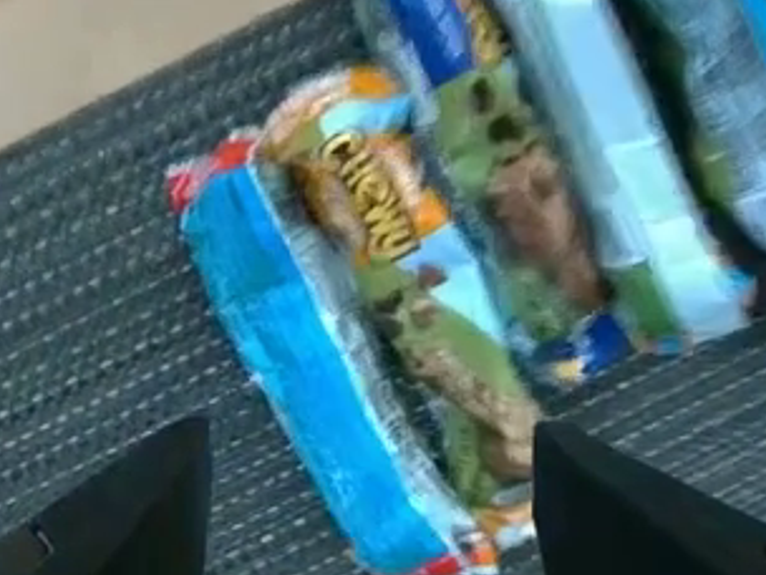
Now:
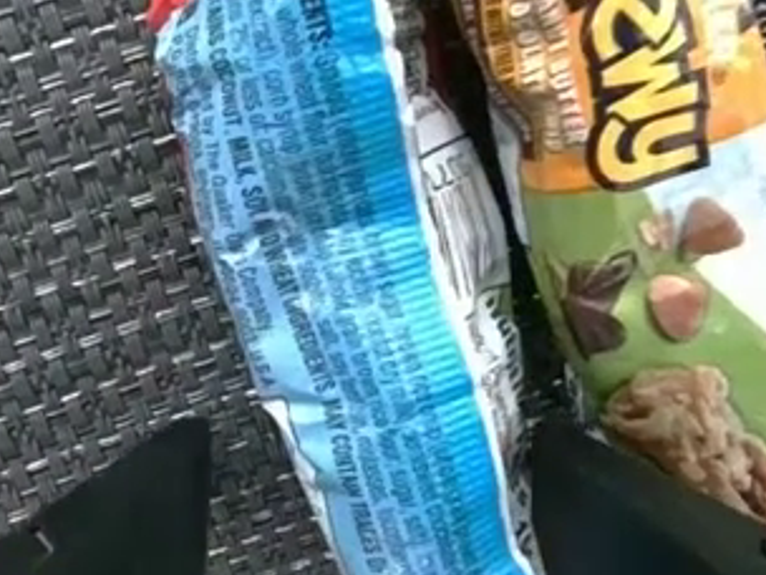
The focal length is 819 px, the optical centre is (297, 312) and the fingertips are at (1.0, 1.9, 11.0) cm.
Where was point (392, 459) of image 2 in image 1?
[309, 390]
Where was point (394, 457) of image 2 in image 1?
[309, 389]
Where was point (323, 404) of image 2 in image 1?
[277, 372]
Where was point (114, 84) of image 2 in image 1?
[162, 245]
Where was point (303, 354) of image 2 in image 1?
[263, 348]
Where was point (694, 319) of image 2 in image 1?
[432, 317]
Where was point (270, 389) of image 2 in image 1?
[251, 367]
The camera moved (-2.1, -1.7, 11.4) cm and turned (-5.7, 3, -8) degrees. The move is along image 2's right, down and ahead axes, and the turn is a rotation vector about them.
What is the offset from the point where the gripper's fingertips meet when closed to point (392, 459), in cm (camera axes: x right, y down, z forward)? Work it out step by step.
In image 1: (309, 390)
Lens distortion: small
Without the rotation = (309, 390) rotated by (5.7, -3, 8) degrees = (261, 306)
Disparity in y = 306 - 459 = -153 px
Pixels from centre = 306 - 312 = -6 px
Depth = (focal length · move down - pixels from centre · move ahead) / disparity = (819 · (-1.7) - (-6) · 11.4) / (-153) = (-1392.3 - (-68.4)) / (-153) = -1323.9 / (-153) = 8.7 cm
Right of the camera = (x - centre x) · depth / focal length = (392 - 297) · 8.7 / 819 = 1.0 cm
Down from the camera = (y - centre y) · depth / focal length = (459 - 312) · 8.7 / 819 = 1.6 cm
Offset = (right, down, depth) - fingertips = (1.0, 1.6, 8.7) - (1.0, 1.9, 11.0) = (0.0, -0.3, -2.3) cm
Is that point where the fingertips would close? maybe
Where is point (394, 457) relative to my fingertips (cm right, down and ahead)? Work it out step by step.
In image 1: (309, 389)
Lens distortion: small
Without the rotation = (309, 389) rotated by (5.7, -3, 8) degrees = (261, 306)
Disparity in y = 306 - 457 = -151 px
Pixels from centre = 306 - 312 = -6 px
Depth = (focal length · move down - pixels from centre · move ahead) / disparity = (819 · (-1.7) - (-6) · 11.4) / (-151) = (-1392.3 - (-68.4)) / (-151) = -1323.9 / (-151) = 8.8 cm
Right of the camera = (x - centre x) · depth / focal length = (394 - 297) · 8.8 / 819 = 1.0 cm
Down from the camera = (y - centre y) · depth / focal length = (457 - 312) · 8.8 / 819 = 1.6 cm
Offset = (right, down, depth) - fingertips = (1.0, 1.6, 8.8) - (1.0, 1.9, 11.0) = (0.0, -0.3, -2.2) cm
Is that point where the fingertips would close? maybe
